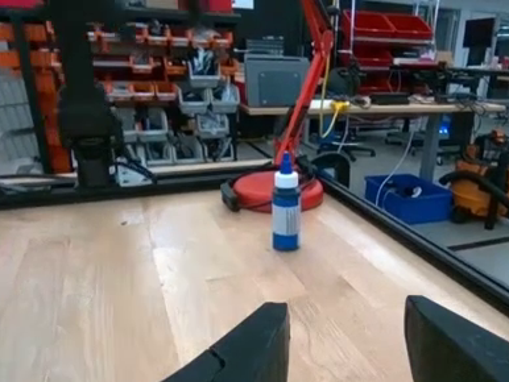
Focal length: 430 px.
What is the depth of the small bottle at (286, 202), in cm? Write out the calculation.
True size ≈ 12.2 cm
Edges: (286, 153), (286, 250)
Size in the image = 250 - 153 = 97 px
Depth = focal length * true size / size in the image = 430 * 12.2 / 97 = 54.1 cm
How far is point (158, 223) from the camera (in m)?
0.601
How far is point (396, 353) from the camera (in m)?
0.358
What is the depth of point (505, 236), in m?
2.842
